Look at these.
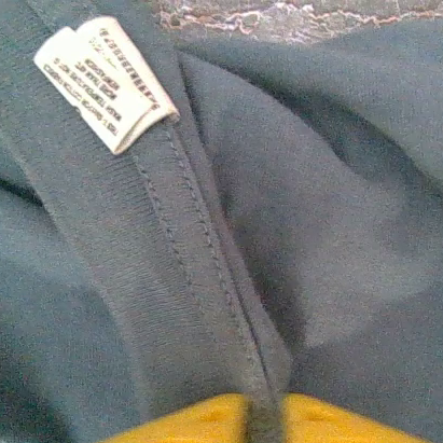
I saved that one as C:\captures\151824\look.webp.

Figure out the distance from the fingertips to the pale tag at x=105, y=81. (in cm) 7.8 cm
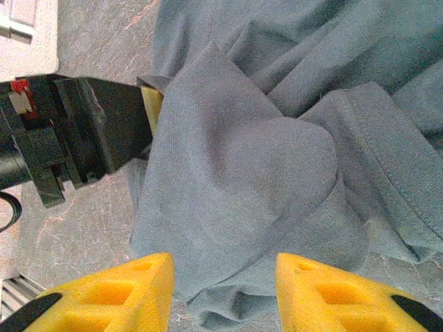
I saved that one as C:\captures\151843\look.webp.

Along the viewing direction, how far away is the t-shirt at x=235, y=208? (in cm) 11.8 cm
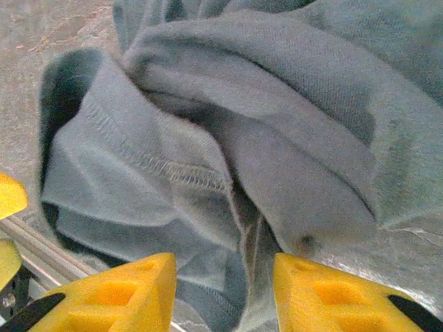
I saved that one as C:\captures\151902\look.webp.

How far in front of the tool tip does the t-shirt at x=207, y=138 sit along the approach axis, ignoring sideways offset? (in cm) 0.7 cm
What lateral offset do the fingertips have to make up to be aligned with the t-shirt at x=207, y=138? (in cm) 0.5 cm left
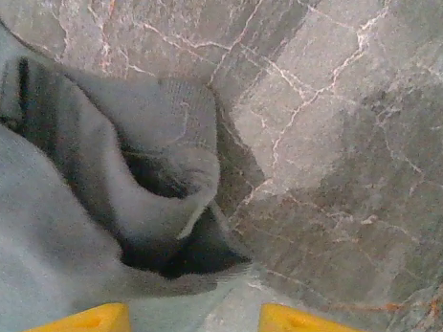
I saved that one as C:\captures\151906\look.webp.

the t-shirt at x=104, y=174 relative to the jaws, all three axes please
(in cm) 3.0 cm left, 2.0 cm up, 4.5 cm forward
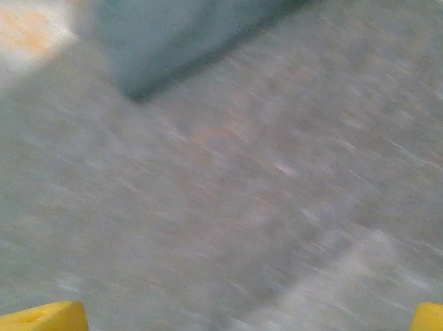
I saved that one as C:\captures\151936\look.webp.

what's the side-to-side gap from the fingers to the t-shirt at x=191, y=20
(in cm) 5.1 cm left
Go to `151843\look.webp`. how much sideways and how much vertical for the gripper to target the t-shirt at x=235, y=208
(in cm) 0.5 cm right, 0.3 cm up
